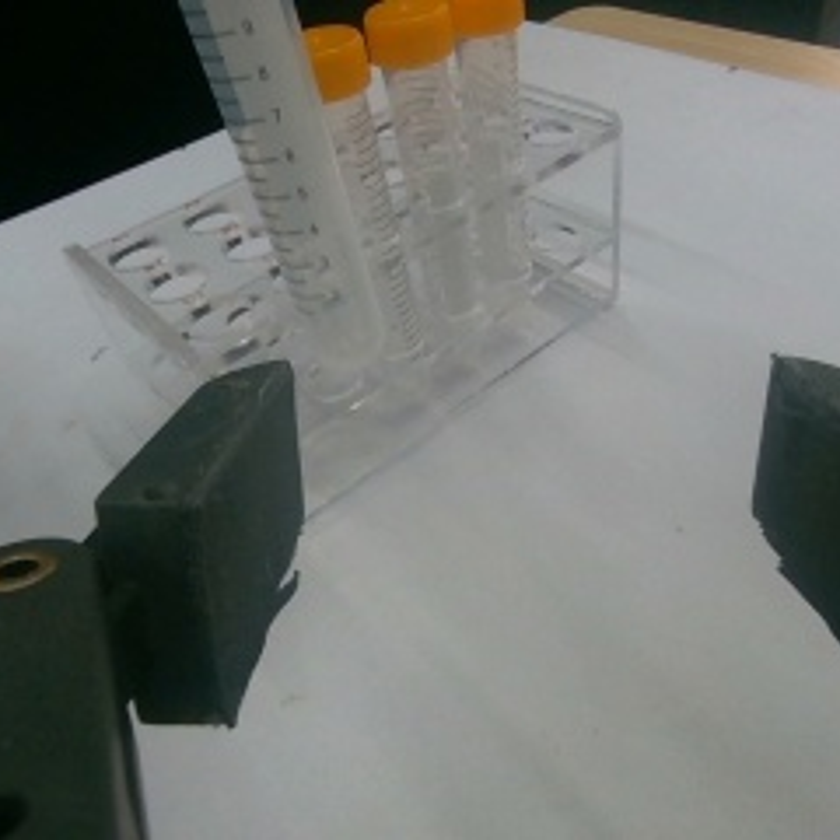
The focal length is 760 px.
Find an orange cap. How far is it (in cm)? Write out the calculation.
Location: (400, 50)
Edges: (369, 35), (453, 35)
Size in pixels = 453 − 369 = 84 px
True size ≈ 2.0 cm
Distance from the camera = focal length × true size ÷ size in pixels = 760 × 2.0 ÷ 84 = 18.1 cm
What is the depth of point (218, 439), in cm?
8.0
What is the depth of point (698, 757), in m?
0.168
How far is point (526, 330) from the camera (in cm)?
27.9
